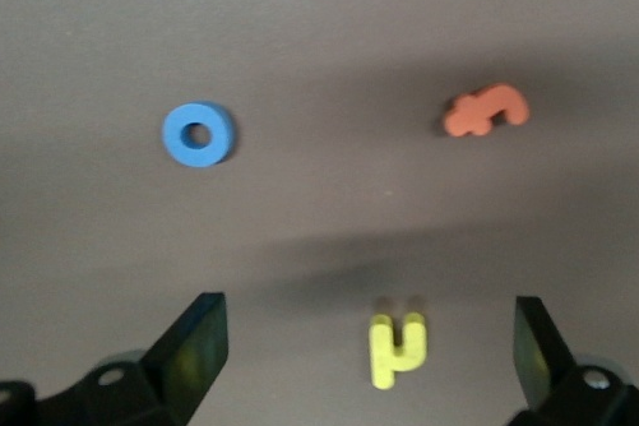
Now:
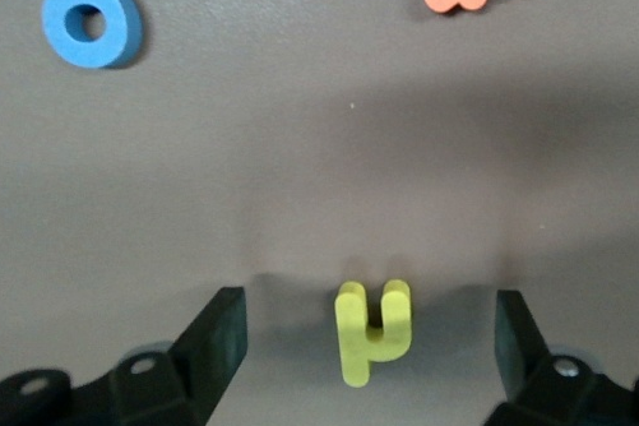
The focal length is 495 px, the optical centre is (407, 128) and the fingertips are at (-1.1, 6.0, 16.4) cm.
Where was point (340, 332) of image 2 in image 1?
[371, 351]
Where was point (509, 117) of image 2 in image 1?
[508, 204]
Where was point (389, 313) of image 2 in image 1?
[409, 336]
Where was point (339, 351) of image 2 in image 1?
[370, 364]
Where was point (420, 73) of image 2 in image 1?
[440, 174]
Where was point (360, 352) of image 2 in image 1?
[386, 365]
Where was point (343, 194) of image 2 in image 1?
[378, 253]
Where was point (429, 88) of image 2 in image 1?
[446, 184]
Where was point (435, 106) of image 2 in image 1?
[451, 196]
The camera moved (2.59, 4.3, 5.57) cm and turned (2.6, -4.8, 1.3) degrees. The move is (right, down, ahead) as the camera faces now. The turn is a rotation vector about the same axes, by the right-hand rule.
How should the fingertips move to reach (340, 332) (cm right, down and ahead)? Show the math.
Same point in image 1: (371, 351)
Lens distortion: small
With the camera's turn undone = (371, 351) rotated by (-2.6, 4.8, -1.3) degrees = (418, 378)
Shift in x = 418 − 340 = 78 px
Pixels from centre = 418 − 407 = 11 px
Depth = (focal length × move right − pixels from centre × move ahead) / shift = (495 × 2.59 − 11 × 5.57) / 78 = (1282.05 − 61.27) / 78 = 1220.78 / 78 = 15.7 cm
Right of the camera = (x − centre x) × depth / focal length = (340 − 407) × 15.7 / 495 = -2.1 cm
Down from the camera = (y − centre y) × depth / focal length = (332 − 128) × 15.7 / 495 = 6.5 cm
From the fingertips = (right, down, depth) − fingertips = (-2.1, 6.5, 15.7) − (-1.1, 6.0, 16.4) = (-1.0, 0.5, -0.7) cm
Is that point where the fingertips would close? yes
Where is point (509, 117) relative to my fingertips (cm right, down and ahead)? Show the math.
Same point in image 1: (508, 204)
Lens distortion: small
With the camera's turn undone = (508, 204) rotated by (-2.6, 4.8, -1.3) degrees = (555, 226)
Shift in y = 226 − 117 = 109 px
Pixels from centre = 226 − 128 = 98 px
Depth = (focal length × move down − pixels from centre × move ahead) / shift = (495 × 4.3 − 98 × 5.57) / 109 = (2128.5 − 545.86) / 109 = 1582.64 / 109 = 14.5 cm
Right of the camera = (x − centre x) × depth / focal length = (509 − 407) × 14.5 / 495 = 3.0 cm
Down from the camera = (y − centre y) × depth / focal length = (117 − 128) × 14.5 / 495 = -0.3 cm
From the fingertips = (right, down, depth) − fingertips = (3.0, -0.3, 14.5) − (-1.1, 6.0, 16.4) = (4.1, -6.3, -1.9) cm
Is that point where the fingertips would close? no
